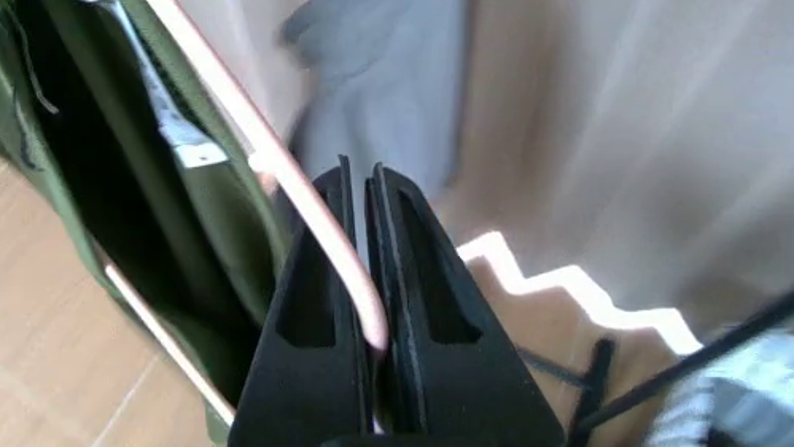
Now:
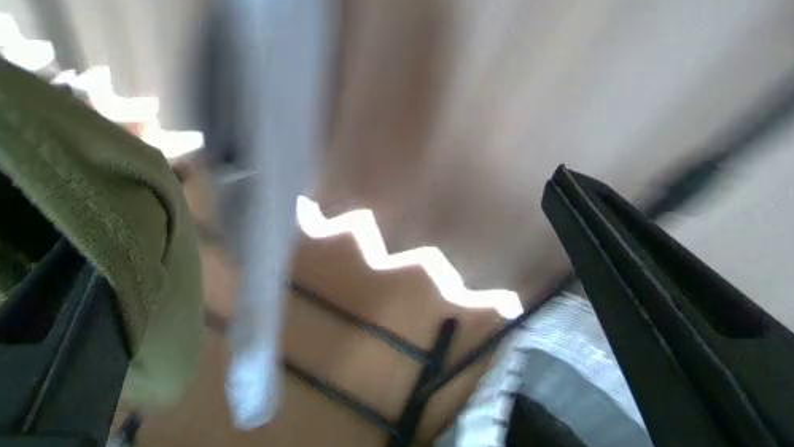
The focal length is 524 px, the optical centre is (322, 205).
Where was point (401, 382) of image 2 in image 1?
[561, 407]
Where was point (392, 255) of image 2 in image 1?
[529, 278]
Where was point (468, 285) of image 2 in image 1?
[620, 305]
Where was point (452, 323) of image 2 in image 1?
[608, 346]
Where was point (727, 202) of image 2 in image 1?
out of view
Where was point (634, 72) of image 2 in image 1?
out of view
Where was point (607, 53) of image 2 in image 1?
[769, 58]
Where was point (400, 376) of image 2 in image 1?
[558, 401]
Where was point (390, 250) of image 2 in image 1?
[526, 273]
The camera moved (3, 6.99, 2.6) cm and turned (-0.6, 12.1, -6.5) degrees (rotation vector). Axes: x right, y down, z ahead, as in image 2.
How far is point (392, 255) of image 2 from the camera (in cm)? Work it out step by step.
Match in image 1: (529, 278)
Lens distortion: small
With the camera's turn undone = (529, 278) rotated by (0.6, -12.1, 6.5) degrees = (401, 284)
Shift in y = 284 - 255 = 29 px
Pixels from centre = 284 - 205 = 79 px
Depth = (focal length × move down - pixels from centre × move ahead) / shift = (524 × 6.99 - 79 × 2.6) / 29 = (3662.76 - 205.4) / 29 = 3457.36 / 29 = 119.2 cm
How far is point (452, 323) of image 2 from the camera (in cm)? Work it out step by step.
Match in image 1: (608, 346)
Lens distortion: small
With the camera's turn undone = (608, 346) rotated by (0.6, -12.1, 6.5) degrees = (462, 352)
Shift in y = 352 - 323 = 29 px
Pixels from centre = 352 - 205 = 147 px
Depth = (focal length × move down - pixels from centre × move ahead) / shift = (524 × 6.99 - 147 × 2.6) / 29 = (3662.76 - 382.2) / 29 = 3280.56 / 29 = 113.1 cm
